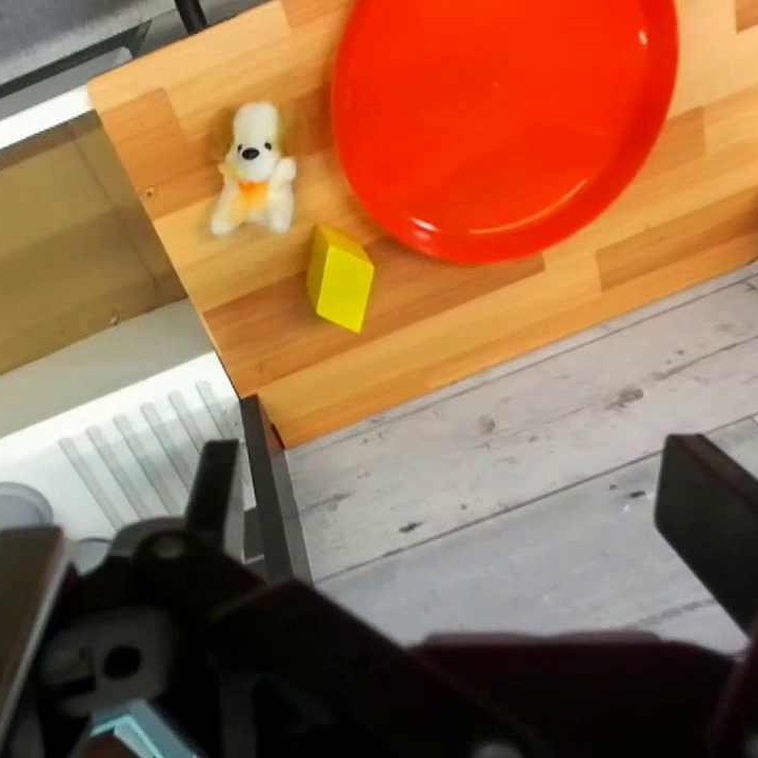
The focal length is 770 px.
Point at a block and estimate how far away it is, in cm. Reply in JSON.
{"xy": [339, 280], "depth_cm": 38.8}
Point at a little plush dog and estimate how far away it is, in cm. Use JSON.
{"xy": [255, 201], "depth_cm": 39.5}
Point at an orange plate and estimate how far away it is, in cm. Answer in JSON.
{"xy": [503, 96], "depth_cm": 39.9}
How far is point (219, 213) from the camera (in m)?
0.40
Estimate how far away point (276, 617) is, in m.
0.09
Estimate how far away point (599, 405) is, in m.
0.42
